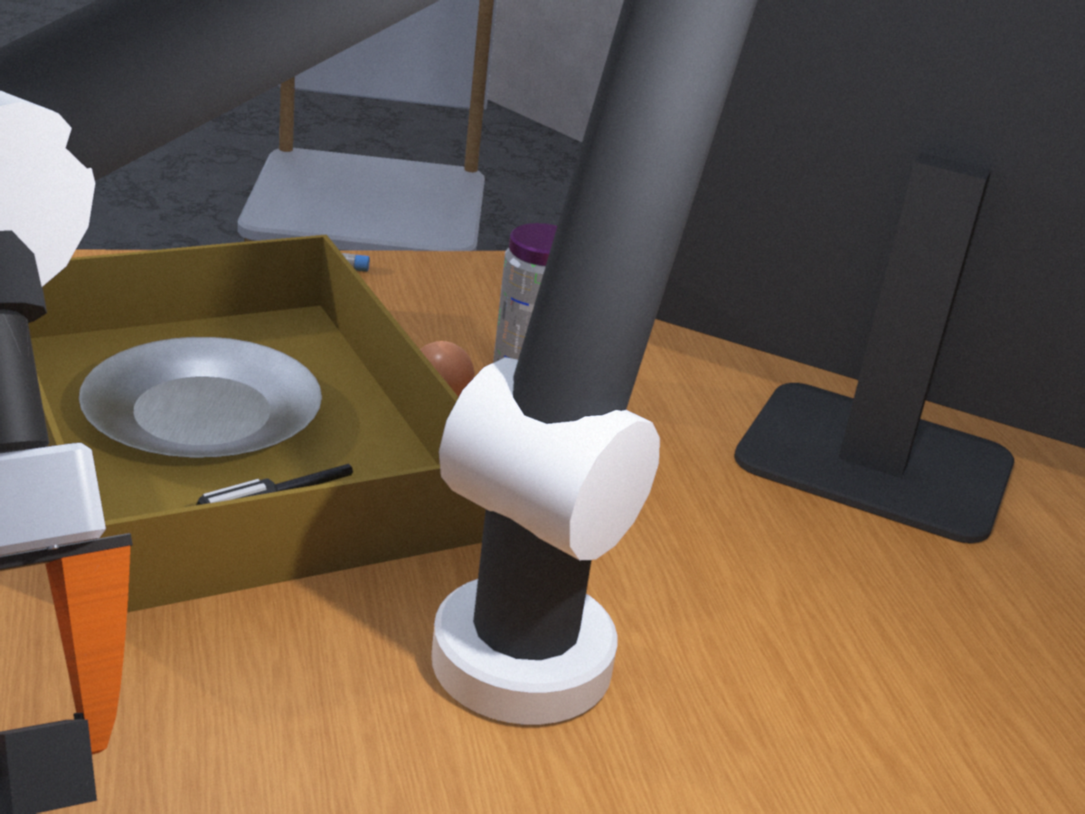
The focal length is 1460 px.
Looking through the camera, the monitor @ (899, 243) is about 115 centimetres away.
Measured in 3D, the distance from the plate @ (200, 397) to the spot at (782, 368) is 55 centimetres.
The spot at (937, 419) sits 135 centimetres from the camera.
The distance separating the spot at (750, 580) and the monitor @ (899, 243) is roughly 29 centimetres.
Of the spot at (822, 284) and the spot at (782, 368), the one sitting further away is the spot at (782, 368).
